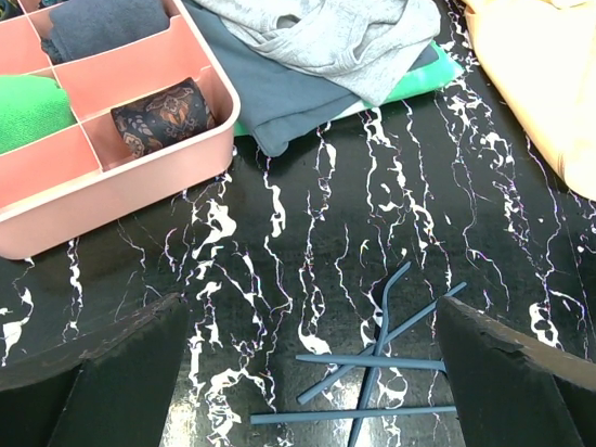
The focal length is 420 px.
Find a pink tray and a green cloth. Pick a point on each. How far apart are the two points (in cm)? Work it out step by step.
Pink tray: pixel (83, 187), depth ≈ 29.6 cm
Green cloth: pixel (16, 110), depth ≈ 30.8 cm
Difference across the image ≈ 8.2 cm
Depth difference = 30.8 − 29.6 = 1.2 cm
Straight-line distance = √(difference across the image² + depth difference²) = √(8.2² + 1.2²) = 8.3 cm
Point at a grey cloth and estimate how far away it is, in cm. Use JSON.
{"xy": [355, 37], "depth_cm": 40.7}
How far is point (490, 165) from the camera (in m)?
0.45
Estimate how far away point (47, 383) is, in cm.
6.9
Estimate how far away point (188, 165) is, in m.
0.35
